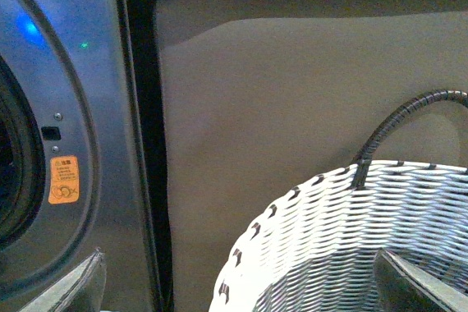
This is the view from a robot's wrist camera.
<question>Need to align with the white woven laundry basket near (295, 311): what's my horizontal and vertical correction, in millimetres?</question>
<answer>right by 105, down by 273</answer>
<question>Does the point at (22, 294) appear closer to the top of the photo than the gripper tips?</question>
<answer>no</answer>
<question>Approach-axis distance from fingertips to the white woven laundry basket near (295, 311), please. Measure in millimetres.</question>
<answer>199</answer>
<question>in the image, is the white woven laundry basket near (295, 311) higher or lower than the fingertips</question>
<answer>lower</answer>
